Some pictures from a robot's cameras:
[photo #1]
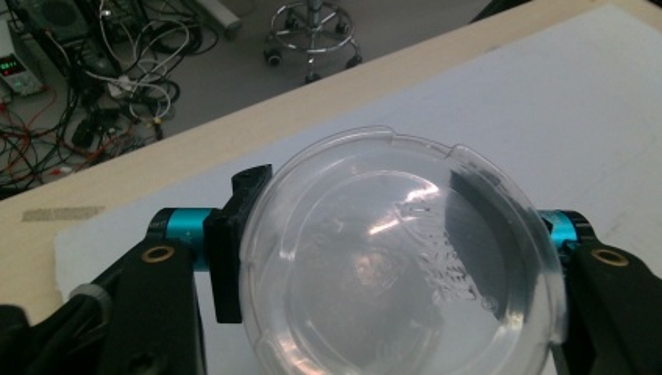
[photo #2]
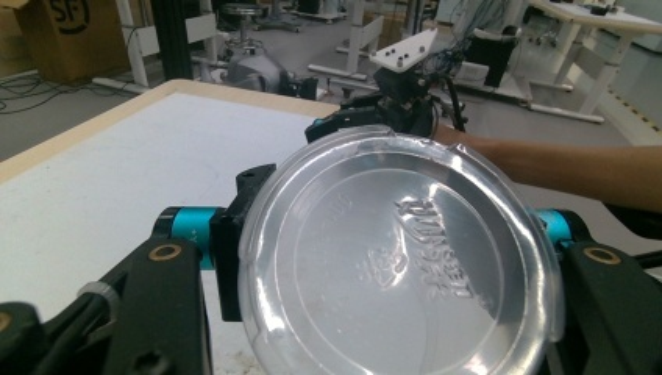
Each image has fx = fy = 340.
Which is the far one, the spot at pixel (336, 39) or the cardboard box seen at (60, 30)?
spot at pixel (336, 39)
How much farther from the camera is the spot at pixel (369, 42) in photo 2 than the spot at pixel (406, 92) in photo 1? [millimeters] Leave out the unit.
2453
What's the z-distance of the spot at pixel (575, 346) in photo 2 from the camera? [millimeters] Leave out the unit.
64
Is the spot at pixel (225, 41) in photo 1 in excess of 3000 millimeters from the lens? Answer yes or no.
No.
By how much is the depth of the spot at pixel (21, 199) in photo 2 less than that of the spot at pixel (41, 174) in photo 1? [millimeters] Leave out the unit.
692
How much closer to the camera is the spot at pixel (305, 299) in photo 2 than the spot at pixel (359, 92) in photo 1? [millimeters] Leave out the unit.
344
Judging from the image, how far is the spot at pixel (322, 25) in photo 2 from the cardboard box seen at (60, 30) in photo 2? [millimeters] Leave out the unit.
3070
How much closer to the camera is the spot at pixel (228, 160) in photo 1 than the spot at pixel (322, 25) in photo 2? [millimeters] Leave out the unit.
4053
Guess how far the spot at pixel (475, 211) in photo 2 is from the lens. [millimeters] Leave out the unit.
75
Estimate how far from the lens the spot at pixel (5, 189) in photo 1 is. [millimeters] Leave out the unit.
998
